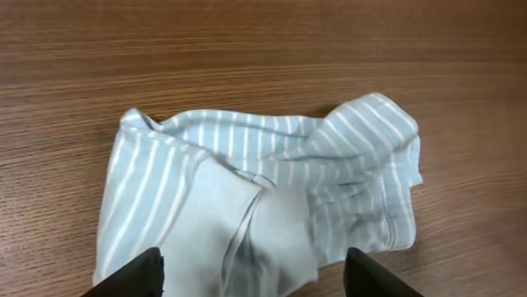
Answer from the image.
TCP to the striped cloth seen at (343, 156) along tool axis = 10.3 cm
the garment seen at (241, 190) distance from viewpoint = 15.5 cm
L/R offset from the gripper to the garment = 0.7 cm to the left
